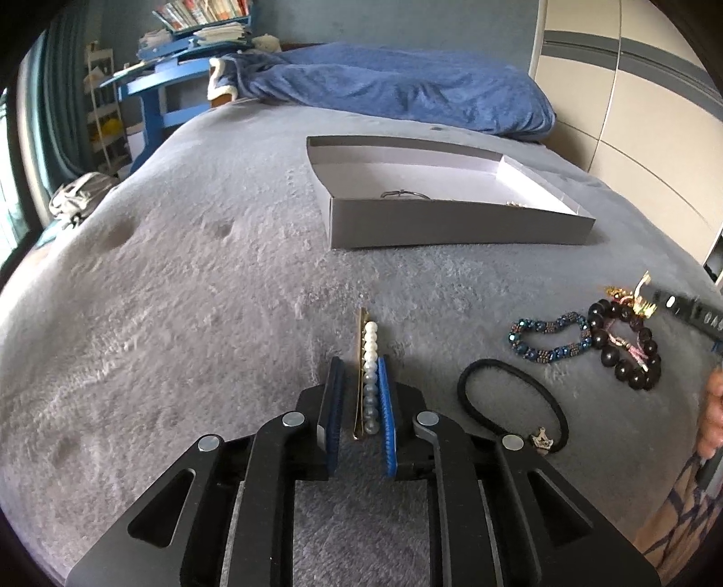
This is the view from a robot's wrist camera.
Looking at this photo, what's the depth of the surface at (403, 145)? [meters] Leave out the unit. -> 0.310
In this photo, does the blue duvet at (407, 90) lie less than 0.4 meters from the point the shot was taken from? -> nope
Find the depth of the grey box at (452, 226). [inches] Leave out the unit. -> 7.2
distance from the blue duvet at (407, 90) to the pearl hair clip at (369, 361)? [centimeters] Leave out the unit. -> 106.1
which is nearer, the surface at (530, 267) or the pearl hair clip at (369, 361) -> pearl hair clip at (369, 361)
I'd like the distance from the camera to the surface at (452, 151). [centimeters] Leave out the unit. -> 32.8
